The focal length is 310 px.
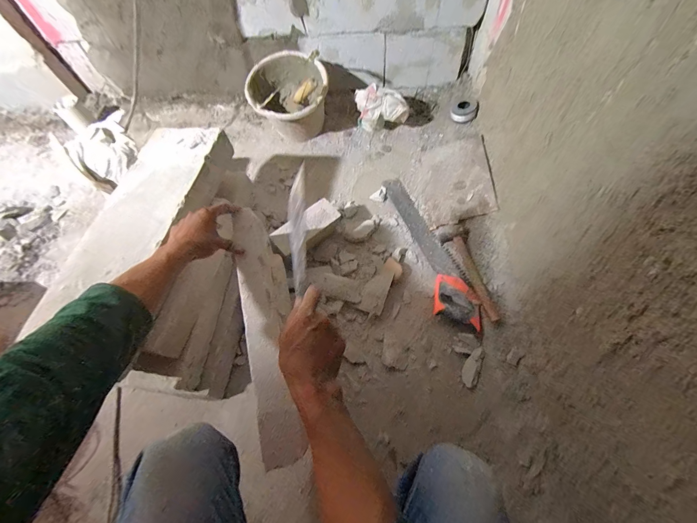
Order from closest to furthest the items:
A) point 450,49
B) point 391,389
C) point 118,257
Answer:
point 118,257 < point 391,389 < point 450,49

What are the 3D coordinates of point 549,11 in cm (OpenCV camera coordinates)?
(41.0, -50.9, 63.1)

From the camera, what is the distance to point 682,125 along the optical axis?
1.176ft

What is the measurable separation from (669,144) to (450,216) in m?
0.577

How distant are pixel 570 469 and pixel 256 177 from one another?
3.790ft

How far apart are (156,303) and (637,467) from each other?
2.354 feet

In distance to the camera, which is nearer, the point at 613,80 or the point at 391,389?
the point at 613,80

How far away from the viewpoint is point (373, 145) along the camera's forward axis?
1.142 m

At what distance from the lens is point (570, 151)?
567 millimetres

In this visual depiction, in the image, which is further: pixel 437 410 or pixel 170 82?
pixel 170 82

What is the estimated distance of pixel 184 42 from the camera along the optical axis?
1124 mm

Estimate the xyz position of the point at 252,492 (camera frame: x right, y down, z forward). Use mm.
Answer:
(-208, 498, 668)

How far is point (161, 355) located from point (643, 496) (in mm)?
813

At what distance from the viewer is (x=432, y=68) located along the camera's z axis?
1.150 metres

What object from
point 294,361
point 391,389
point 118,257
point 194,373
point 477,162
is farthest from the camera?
point 477,162

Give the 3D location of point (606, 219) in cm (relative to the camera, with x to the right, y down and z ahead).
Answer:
(39.8, -6.6, 47.9)

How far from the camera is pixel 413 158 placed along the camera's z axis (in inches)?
43.31

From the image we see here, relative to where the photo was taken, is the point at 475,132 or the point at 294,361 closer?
the point at 294,361

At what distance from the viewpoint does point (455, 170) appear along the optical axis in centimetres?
100.3

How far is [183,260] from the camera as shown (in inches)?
19.64

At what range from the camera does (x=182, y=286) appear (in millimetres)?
651

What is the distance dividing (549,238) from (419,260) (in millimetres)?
344

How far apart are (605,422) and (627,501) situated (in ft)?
0.329
